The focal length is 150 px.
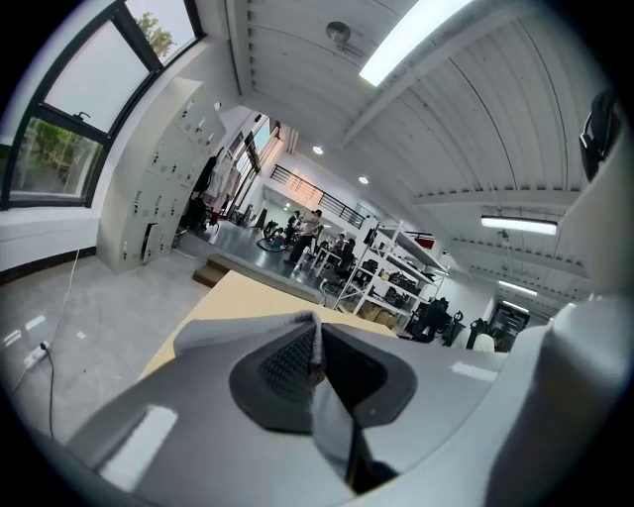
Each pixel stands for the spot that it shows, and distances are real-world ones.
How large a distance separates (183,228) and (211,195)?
732 millimetres

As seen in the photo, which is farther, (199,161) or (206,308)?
(199,161)

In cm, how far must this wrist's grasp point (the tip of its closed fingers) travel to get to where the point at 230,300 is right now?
42.5

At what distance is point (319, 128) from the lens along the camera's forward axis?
2.087 m

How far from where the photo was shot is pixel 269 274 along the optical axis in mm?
2450

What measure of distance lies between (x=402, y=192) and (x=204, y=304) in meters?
3.597

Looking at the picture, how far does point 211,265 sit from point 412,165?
135.93 inches

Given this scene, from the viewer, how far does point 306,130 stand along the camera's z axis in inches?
83.09

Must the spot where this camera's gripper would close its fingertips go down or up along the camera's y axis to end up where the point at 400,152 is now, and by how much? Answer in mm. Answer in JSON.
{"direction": "up", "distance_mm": 1604}

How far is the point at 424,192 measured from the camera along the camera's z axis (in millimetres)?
2425

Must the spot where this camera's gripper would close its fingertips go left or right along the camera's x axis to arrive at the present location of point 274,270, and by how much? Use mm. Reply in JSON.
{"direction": "left", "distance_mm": 724}

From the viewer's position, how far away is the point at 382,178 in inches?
109.15

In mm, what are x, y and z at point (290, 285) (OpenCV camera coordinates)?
(-418, 595, 2537)

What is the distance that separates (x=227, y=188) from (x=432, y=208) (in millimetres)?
4272

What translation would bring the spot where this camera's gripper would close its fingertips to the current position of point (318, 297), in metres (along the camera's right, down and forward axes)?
(0.059, 0.791, 2.548)

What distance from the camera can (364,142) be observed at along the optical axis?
2078mm

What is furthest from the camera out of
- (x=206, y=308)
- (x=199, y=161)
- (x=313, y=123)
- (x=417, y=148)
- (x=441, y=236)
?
(x=441, y=236)

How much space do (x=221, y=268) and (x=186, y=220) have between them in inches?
48.14

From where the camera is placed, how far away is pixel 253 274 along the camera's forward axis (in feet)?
7.149

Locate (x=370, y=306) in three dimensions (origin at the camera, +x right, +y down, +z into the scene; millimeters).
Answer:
(1009, 991, 2503)

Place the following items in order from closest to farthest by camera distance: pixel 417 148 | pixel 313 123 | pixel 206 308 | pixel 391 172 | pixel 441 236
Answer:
pixel 206 308 → pixel 417 148 → pixel 313 123 → pixel 391 172 → pixel 441 236

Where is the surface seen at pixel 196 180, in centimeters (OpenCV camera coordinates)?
(-151.4, -91.0, 151.6)

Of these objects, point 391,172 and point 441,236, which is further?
point 441,236

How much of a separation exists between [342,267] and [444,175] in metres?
2.523

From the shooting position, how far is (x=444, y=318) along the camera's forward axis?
2053 millimetres

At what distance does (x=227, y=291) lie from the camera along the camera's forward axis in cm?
45.5

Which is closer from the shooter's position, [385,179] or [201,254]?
[201,254]
